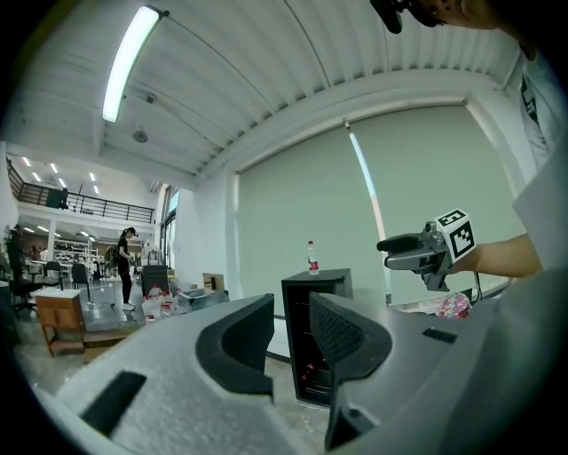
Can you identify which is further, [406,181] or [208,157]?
[208,157]

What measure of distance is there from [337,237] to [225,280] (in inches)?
58.92

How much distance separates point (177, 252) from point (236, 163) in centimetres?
258.5

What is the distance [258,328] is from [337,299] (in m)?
0.058

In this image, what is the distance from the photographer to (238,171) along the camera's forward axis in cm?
206.3

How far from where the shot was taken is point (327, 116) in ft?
4.109

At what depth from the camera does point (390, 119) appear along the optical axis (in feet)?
3.373

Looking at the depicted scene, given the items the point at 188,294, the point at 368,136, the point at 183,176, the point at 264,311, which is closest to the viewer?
the point at 264,311

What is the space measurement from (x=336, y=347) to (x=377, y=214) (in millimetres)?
1296

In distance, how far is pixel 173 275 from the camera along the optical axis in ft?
8.871

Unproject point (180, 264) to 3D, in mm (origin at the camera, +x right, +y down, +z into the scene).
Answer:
(-2441, 821, 2495)

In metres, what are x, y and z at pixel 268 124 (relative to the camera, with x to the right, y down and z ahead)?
(-0.268, -1.359, 1.502)

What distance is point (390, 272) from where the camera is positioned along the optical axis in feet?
3.220

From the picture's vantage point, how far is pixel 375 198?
110.2 centimetres

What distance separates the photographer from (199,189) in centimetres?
235.0

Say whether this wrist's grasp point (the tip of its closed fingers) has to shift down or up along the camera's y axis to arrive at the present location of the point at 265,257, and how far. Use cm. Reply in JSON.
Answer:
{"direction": "down", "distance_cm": 30.9}

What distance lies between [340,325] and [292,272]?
144.1 cm

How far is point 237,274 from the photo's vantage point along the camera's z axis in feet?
5.779

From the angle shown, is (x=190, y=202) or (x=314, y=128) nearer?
(x=314, y=128)

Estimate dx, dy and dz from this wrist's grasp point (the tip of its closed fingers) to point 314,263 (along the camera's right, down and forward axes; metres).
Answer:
(0.164, 0.184, 0.761)

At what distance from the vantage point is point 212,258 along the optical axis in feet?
5.993

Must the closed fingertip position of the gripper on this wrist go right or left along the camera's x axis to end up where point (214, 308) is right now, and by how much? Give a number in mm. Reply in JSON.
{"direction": "left", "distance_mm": 54}

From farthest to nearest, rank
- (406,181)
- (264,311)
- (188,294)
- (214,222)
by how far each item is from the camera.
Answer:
(214,222) → (188,294) → (406,181) → (264,311)

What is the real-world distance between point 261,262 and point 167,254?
4.806 metres

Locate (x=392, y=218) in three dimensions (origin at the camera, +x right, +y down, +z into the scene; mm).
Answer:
(921, -88, 1017)

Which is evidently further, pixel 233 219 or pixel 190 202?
pixel 190 202

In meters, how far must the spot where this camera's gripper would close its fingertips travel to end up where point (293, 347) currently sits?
0.918
